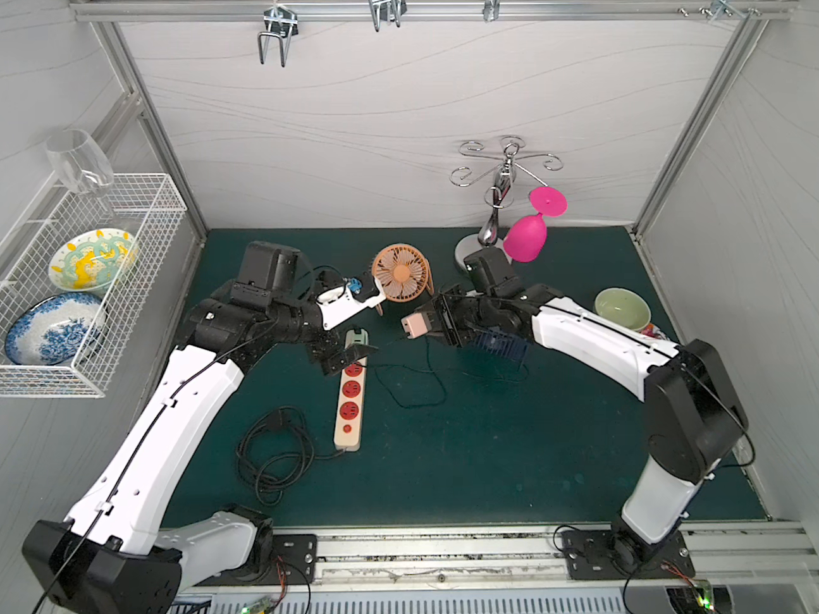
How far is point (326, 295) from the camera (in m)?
0.616
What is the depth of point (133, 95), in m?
0.938
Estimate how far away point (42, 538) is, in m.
0.381
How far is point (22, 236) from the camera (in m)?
0.677
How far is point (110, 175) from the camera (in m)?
0.716
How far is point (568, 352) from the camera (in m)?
0.619
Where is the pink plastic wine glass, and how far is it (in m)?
(525, 238), 0.999 m
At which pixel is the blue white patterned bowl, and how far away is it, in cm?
(57, 329), 64.5 cm
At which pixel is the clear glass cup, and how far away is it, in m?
(71, 151), 0.647 m
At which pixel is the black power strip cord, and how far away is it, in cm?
(291, 453), 84.0 cm
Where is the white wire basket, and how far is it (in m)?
(59, 307), 0.641 m
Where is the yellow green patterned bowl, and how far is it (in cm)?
(95, 261), 72.5 cm
